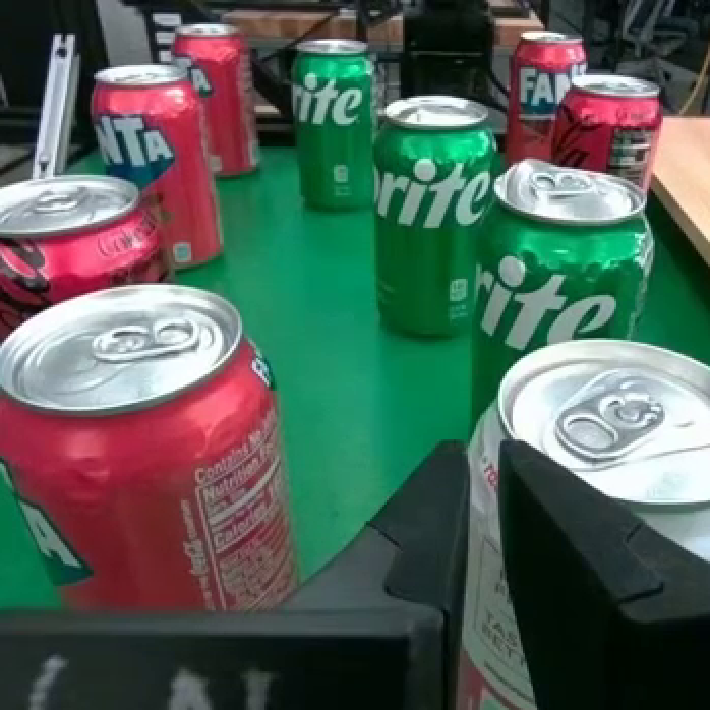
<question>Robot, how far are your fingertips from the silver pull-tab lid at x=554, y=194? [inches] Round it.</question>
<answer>6 in</answer>
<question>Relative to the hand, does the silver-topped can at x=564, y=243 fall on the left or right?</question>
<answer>Right</answer>
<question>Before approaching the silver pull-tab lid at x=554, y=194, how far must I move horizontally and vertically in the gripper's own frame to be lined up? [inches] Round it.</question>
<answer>1 in right; 1 in up</answer>
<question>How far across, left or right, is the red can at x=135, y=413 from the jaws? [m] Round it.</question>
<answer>0.08 m left</answer>
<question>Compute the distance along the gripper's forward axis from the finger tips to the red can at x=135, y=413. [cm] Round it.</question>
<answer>4 cm</answer>
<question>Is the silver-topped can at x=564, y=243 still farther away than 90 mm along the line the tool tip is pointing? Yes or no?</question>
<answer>Yes</answer>
